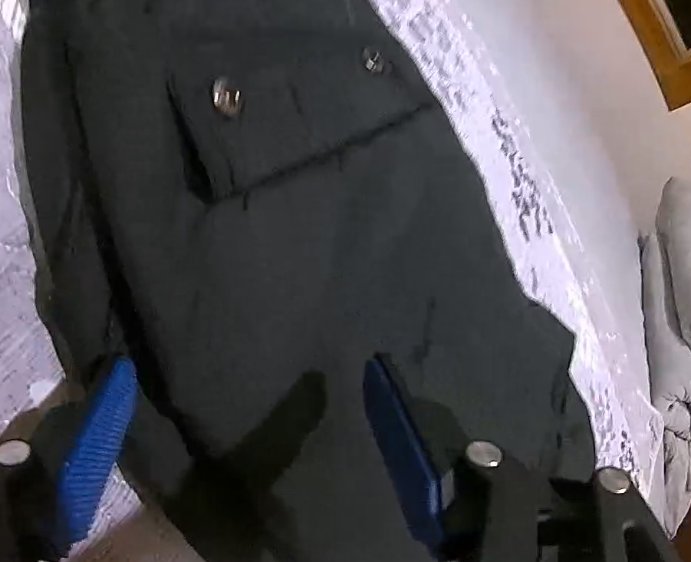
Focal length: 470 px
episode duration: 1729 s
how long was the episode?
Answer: The episode lasted 1729 s.
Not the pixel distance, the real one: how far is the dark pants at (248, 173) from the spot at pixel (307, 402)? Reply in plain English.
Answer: 6.7 cm or so.
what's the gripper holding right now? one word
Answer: Nothing
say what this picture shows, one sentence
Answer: A dark garment with a flapped, buttoned pocket lies on a pale patterned surface, with a blue-tipped gripper in front of the camera.
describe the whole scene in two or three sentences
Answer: A dark piece of clothing is spread over a white and grey patterned surface, with a pocket flap and two shiny metal buttons near the top. Two blue gripper fingers reach in from the bottom and cast shadows on the cloth. A pale wall, some grey padded fabric and part of a wooden frame are visible on the right.
